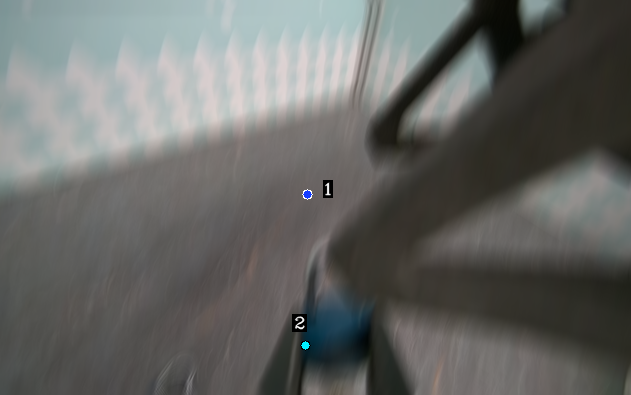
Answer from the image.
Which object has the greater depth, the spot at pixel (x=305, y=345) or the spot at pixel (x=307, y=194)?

The spot at pixel (x=307, y=194)

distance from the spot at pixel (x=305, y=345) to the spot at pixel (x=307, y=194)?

0.369 meters

